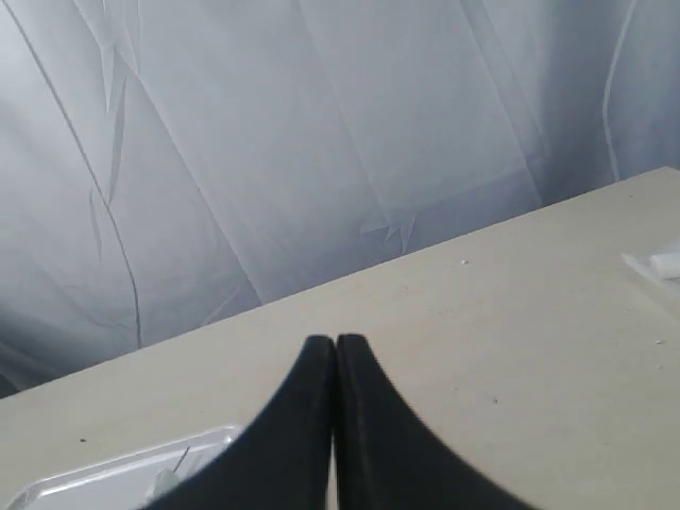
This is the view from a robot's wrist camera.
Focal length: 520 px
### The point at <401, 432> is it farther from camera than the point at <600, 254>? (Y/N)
N

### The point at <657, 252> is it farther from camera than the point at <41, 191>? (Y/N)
N

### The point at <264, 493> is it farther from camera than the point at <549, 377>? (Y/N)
N

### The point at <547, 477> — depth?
13.1 inches

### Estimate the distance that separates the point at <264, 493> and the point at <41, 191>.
33.6 inches

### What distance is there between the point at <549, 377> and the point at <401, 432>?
14.7 inches

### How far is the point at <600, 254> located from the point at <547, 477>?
10.8 inches

